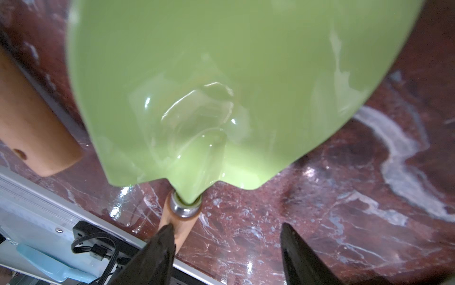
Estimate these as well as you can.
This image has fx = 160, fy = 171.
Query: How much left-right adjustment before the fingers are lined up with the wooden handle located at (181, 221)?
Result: Approximately 2.7 centimetres to the left.
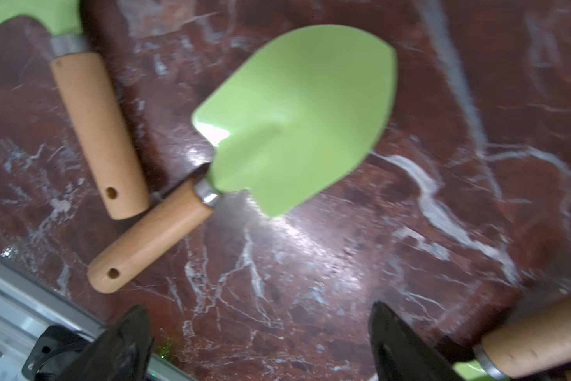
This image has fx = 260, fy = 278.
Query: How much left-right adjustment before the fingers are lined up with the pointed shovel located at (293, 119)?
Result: Approximately 1.9 centimetres to the right.
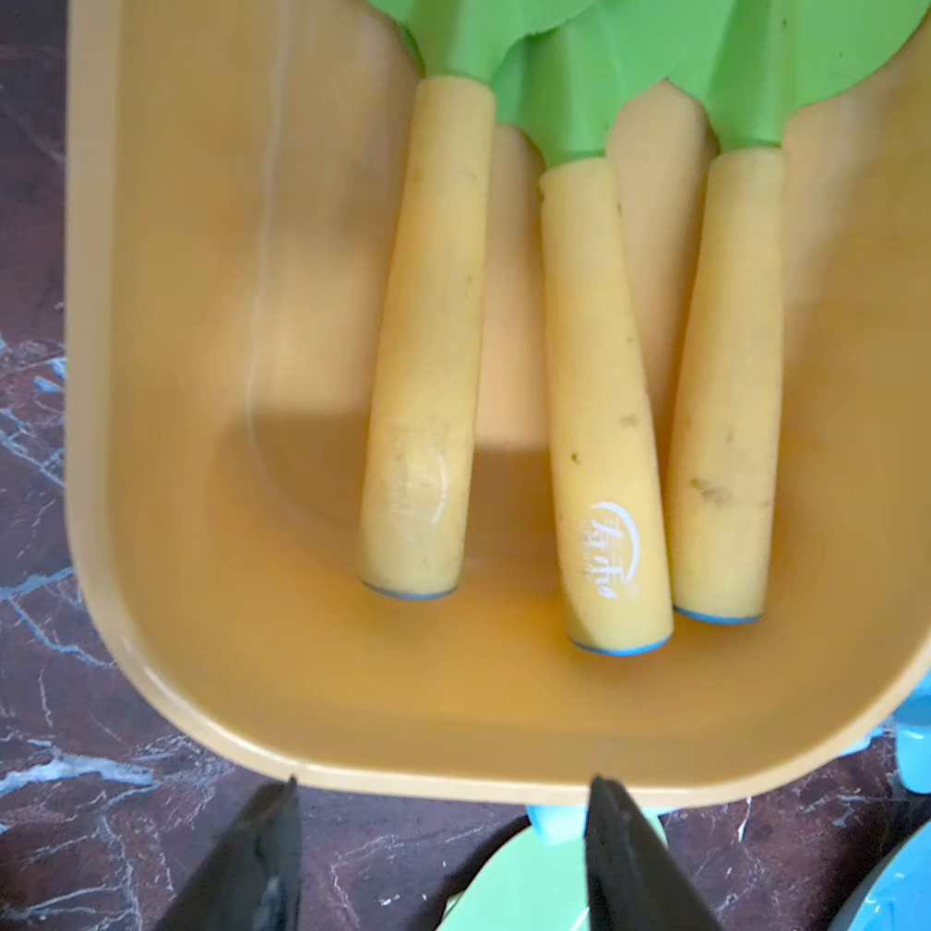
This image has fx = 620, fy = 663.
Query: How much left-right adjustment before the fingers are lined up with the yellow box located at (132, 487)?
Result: Approximately 5.0 centimetres to the left.
